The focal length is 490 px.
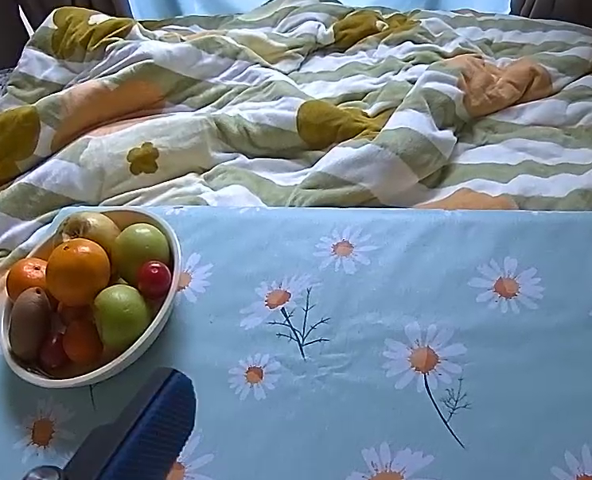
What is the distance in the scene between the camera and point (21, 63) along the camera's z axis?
1.070m

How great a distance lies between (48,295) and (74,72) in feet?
2.877

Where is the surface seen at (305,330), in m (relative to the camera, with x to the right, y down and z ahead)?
(0.007, 0.072, 0.384)

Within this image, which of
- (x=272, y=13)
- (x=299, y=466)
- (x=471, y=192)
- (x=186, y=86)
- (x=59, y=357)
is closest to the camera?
(x=299, y=466)

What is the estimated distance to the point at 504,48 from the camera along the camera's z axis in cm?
101.2

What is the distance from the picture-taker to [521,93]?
85.7 cm

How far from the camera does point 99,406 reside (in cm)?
36.5

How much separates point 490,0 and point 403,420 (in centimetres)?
149.5

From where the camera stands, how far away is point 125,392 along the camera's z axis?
37.2 cm

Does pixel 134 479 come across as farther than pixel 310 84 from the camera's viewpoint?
No

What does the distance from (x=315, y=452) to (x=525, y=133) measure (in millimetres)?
724

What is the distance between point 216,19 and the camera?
1373 mm

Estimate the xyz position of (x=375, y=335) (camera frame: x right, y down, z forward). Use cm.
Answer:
(6.0, 7.4, 36.8)

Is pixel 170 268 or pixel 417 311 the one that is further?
pixel 170 268

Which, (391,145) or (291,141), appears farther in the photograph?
(291,141)

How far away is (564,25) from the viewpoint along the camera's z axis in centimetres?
109.4

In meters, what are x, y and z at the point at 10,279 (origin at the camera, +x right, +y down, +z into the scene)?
(-0.275, 0.036, 0.407)

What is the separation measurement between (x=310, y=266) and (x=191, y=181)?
471 mm

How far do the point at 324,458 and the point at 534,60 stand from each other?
3.019ft

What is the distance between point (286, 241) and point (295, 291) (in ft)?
0.194

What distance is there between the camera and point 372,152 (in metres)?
0.691

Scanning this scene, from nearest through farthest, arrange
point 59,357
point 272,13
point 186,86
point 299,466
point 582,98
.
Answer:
point 299,466, point 59,357, point 582,98, point 186,86, point 272,13

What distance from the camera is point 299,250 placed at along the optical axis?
1.454ft
